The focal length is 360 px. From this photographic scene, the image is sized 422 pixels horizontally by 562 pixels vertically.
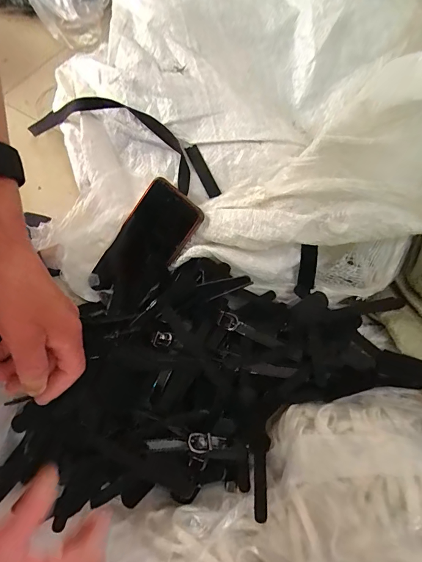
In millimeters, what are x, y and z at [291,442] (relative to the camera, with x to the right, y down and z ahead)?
(69, 139, 313)

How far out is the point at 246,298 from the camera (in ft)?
1.299

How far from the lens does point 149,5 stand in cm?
45.2

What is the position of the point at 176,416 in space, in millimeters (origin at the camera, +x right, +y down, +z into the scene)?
(-31, 120, 322)

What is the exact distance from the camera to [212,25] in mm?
453

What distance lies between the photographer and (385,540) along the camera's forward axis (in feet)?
0.856

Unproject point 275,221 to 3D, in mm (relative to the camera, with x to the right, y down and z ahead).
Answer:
(63, -59, 355)

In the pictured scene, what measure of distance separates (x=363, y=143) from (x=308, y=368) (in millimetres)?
211

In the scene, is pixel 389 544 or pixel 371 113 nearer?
pixel 389 544

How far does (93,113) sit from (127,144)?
5.4cm

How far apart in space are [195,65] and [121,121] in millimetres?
115

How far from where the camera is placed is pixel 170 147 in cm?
42.3

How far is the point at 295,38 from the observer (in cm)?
43.0

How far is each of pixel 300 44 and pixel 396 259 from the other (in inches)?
11.03

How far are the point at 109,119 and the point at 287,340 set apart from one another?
325mm

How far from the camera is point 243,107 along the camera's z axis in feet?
1.378

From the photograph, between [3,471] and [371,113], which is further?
[3,471]

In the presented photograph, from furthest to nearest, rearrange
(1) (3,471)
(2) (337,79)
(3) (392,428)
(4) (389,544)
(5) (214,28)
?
(5) (214,28) > (2) (337,79) > (1) (3,471) > (3) (392,428) > (4) (389,544)

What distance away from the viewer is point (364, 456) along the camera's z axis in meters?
0.281

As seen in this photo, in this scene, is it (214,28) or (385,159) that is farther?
(214,28)

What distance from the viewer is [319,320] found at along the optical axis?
0.363m

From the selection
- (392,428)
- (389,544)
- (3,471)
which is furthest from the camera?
(3,471)

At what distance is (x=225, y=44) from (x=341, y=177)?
0.262 meters
